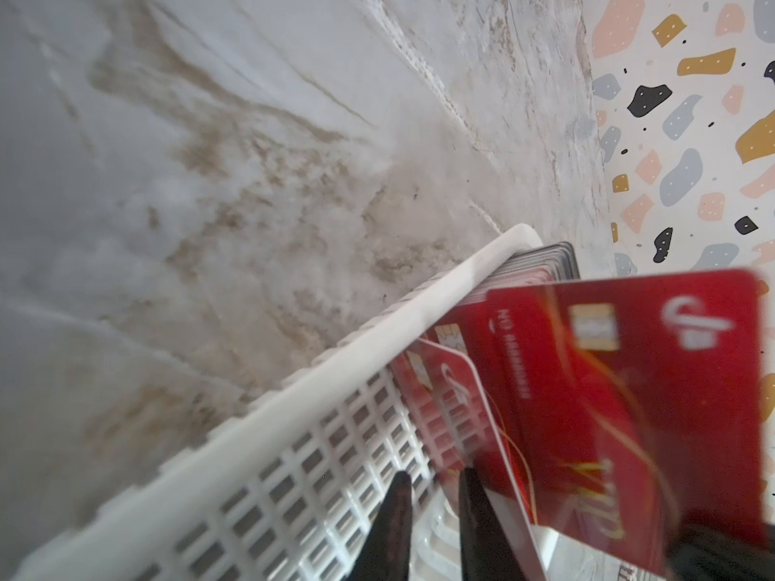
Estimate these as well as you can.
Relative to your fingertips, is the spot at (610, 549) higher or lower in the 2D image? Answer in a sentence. In the 2D image, the spot at (610, 549) appears lower than the fingertips.
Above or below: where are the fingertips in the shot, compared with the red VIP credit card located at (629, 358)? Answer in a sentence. The fingertips appear below the red VIP credit card located at (629, 358) in the shot.
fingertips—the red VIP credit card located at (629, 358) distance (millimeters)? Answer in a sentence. The gap between the jaw tips and the red VIP credit card located at (629, 358) is about 62 mm.
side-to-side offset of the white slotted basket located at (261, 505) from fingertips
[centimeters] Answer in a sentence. Taken left-right from the claw, the white slotted basket located at (261, 505) is located 4 cm left.
